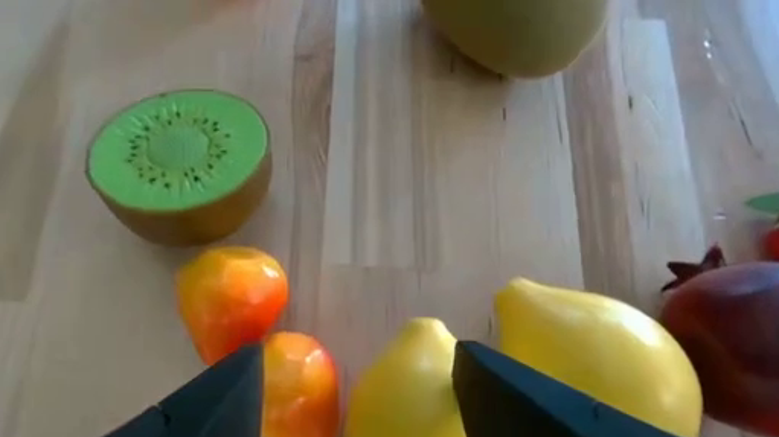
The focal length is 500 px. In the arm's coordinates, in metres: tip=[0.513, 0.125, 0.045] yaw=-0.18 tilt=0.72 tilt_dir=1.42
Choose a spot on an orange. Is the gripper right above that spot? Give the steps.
Orange: at (299, 387)
Going straight down, the gripper lands at: (364, 371)
Gap right in the image ≈ -0.017 m
Gap up in the image ≈ -0.003 m
Image right, in the arm's axes = (cos(yaw), sin(yaw)) = (cos(-0.18), sin(-0.18)) = (0.984, -0.179)
Image up, in the arm's axes = (-sin(yaw), cos(yaw)) = (0.179, 0.984)
Move = gap right * image right + gap up * image up = -0.017 * (0.984, -0.179) + (-0.003) * (0.179, 0.984) = (-0.017, 0.000) m
Goal = tip + move = (0.513, 0.125) + (-0.017, 0.000) = (0.496, 0.125) m
Length of the move = sqrt((-0.017)^2 + 0.000^2) = 0.017 m
Lined up (within 0.02 m)? 0.017 < 0.02, so yes
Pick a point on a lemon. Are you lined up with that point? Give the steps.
Lemon: at (410, 434)
Going straight down, the gripper lands at: (364, 371)
Gap right in the image ≈ 0.011 m
Gap up in the image ≈ -0.015 m
Image right, in the arm's axes = (cos(yaw), sin(yaw)) = (cos(-0.18), sin(-0.18)) = (0.984, -0.179)
Image up, in the arm's axes = (-sin(yaw), cos(yaw)) = (0.179, 0.984)
Move = gap right * image right + gap up * image up = 0.011 * (0.984, -0.179) + (-0.015) * (0.179, 0.984) = (0.008, -0.017) m
Goal = tip + move = (0.513, 0.125) + (0.008, -0.017) = (0.521, 0.108) m
Length of the move = sqrt(0.008^2 + (-0.017)^2) = 0.019 m
Lined up (within 0.02 m)? 0.019 < 0.02, so yes
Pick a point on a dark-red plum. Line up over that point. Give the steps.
Dark-red plum: at (746, 343)
Going straight down, the gripper lands at: (364, 371)
Gap right in the image ≈ 0.096 m
Gap up in the image ≈ 0.006 m
Image right, in the arm's axes = (cos(yaw), sin(yaw)) = (cos(-0.18), sin(-0.18)) = (0.984, -0.179)
Image up, in the arm's axes = (-sin(yaw), cos(yaw)) = (0.179, 0.984)
Move = gap right * image right + gap up * image up = 0.096 * (0.984, -0.179) + 0.006 * (0.179, 0.984) = (0.096, -0.011) m
Goal = tip + move = (0.513, 0.125) + (0.096, -0.011) = (0.609, 0.114) m
Length of the move = sqrt(0.096^2 + (-0.011)^2) = 0.097 m
Lined up to begin with (within 0.02 m)? 0.097 >= 0.02, so no
